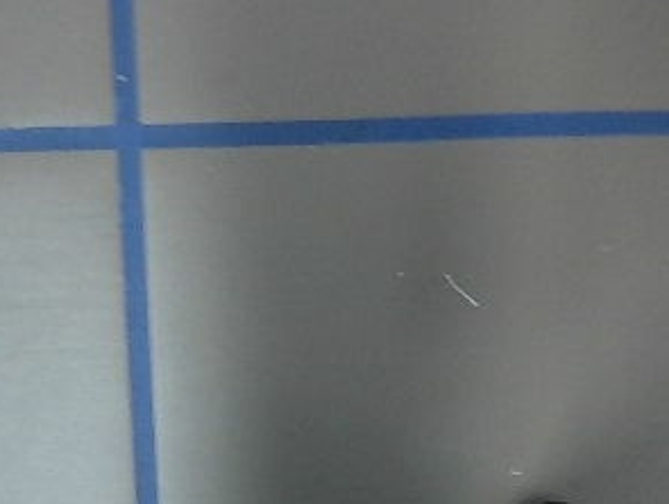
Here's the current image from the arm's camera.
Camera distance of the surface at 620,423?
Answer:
~0.457 m
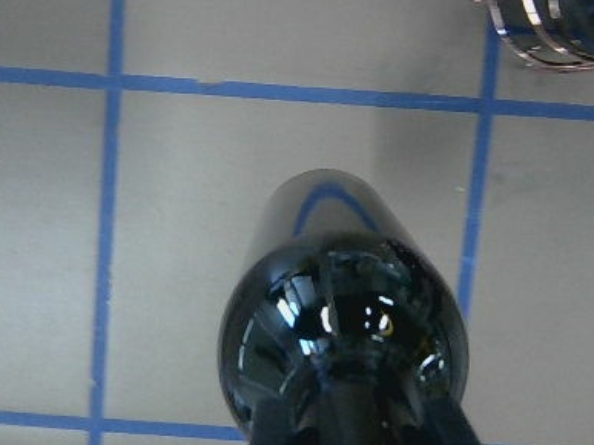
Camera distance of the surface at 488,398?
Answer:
~0.500 m
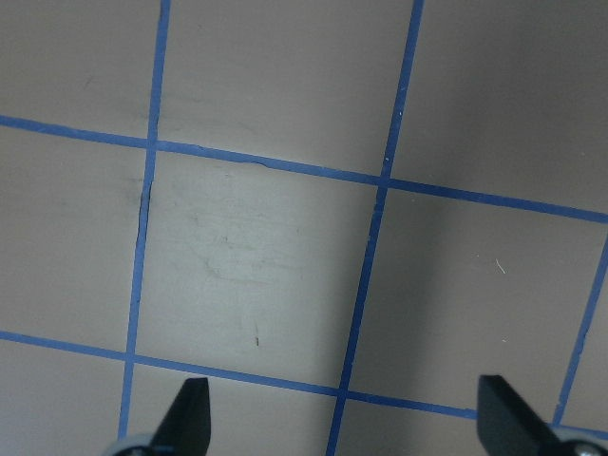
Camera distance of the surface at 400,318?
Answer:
~0.474 m
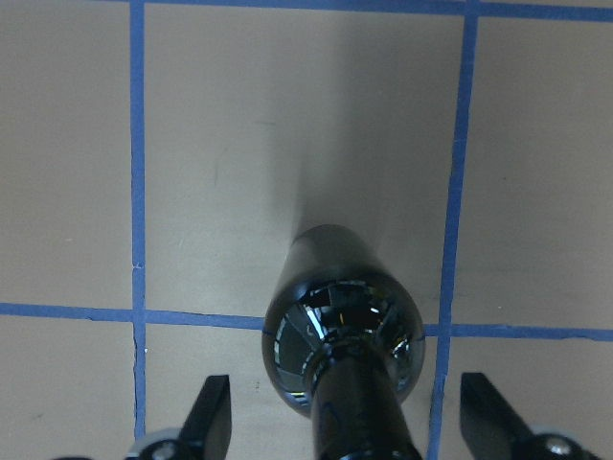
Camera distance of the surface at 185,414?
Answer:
~0.363 m
